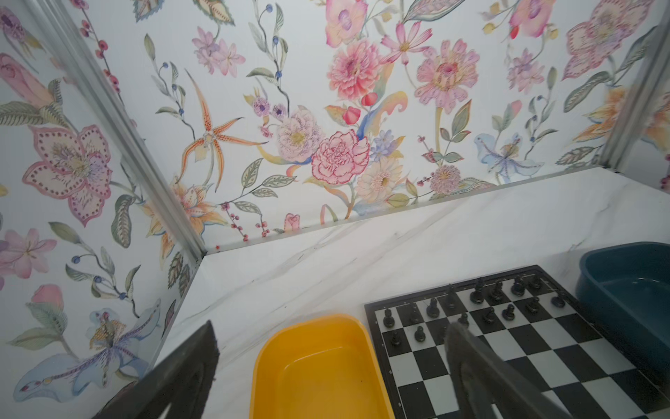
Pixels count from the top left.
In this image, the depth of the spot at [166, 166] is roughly 22 in.
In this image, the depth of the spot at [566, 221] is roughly 20 in.
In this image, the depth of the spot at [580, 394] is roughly 11 in.
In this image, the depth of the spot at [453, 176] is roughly 26 in.
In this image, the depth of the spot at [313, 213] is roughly 27 in.
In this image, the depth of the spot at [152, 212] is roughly 22 in.
